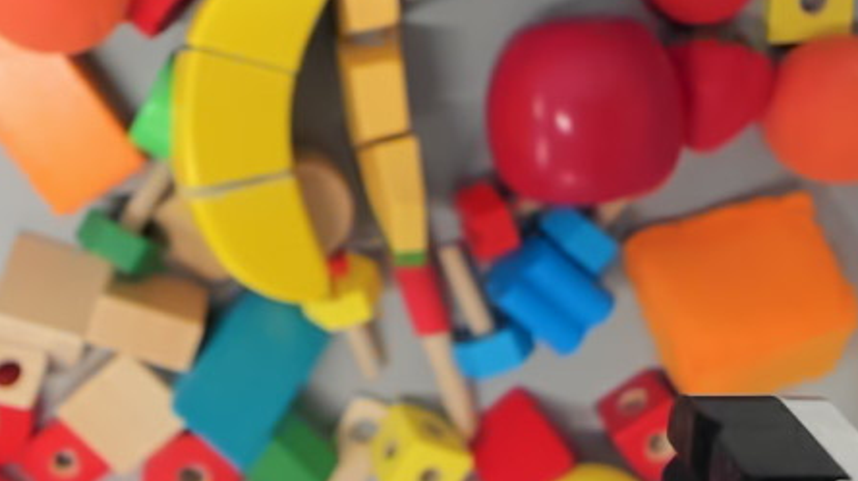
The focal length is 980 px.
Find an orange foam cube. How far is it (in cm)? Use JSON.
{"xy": [741, 290], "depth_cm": 42.6}
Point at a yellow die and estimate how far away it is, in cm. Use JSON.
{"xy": [424, 454], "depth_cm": 43.5}
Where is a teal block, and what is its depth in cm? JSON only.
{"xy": [250, 375], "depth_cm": 42.0}
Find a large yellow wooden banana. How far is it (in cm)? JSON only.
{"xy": [240, 120], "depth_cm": 35.7}
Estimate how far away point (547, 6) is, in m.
0.419
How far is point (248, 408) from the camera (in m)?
0.416
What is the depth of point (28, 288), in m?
0.426
